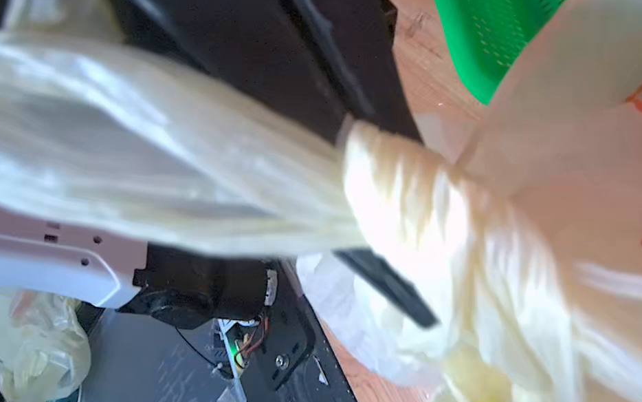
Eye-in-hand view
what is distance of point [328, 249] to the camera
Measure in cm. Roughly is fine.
8
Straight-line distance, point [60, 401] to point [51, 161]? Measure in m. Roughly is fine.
0.93
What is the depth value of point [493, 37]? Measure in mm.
303
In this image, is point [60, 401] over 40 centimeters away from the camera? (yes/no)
Yes
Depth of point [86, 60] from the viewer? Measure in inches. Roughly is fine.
3
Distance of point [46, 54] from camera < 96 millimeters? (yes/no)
Yes
